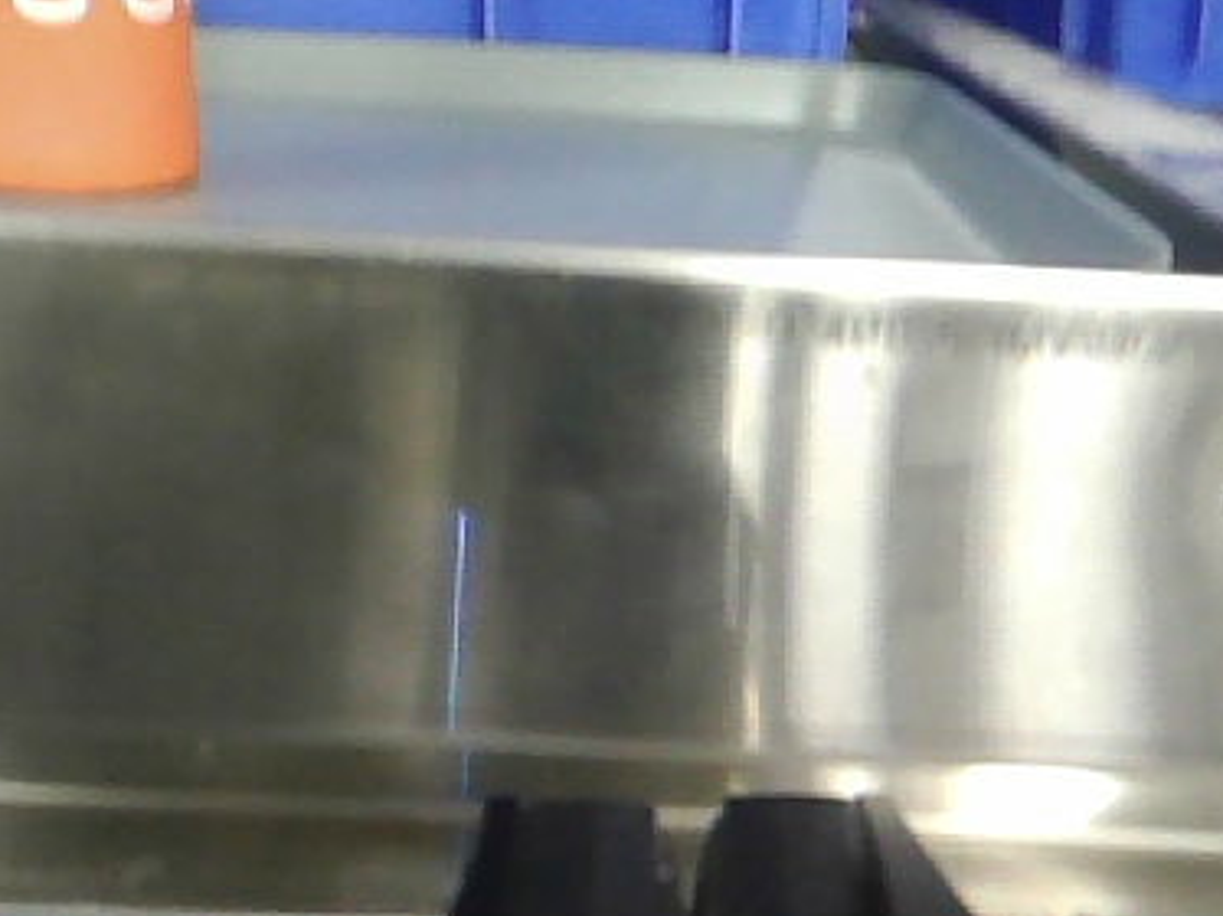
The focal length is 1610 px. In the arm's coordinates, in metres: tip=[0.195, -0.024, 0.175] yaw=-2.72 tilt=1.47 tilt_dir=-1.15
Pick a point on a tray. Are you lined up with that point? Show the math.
Tray: at (606, 521)
Spot straight below the gripper: (670, 870)
Gap right in the picture ≈ -0.007 m
Gap up in the picture ≈ 0.092 m
Picture right, in the arm's axes = (cos(yaw), sin(yaw)) = (cos(-2.72), sin(-2.72)) = (-0.912, -0.409)
Picture up, in the arm's axes = (-sin(yaw), cos(yaw)) = (0.409, -0.912)
Move = gap right · picture right + gap up · picture up = -0.007 · (-0.912, -0.409) + 0.092 · (0.409, -0.912) = (0.044, -0.081) m
Target = tip + move = (0.195, -0.024) + (0.044, -0.081) = (0.239, -0.105) m
Length of the move = √(0.044² + (-0.081)²) = 0.092 m
Lined up (within 0.02 m)? 0.092 ≥ 0.02, so no
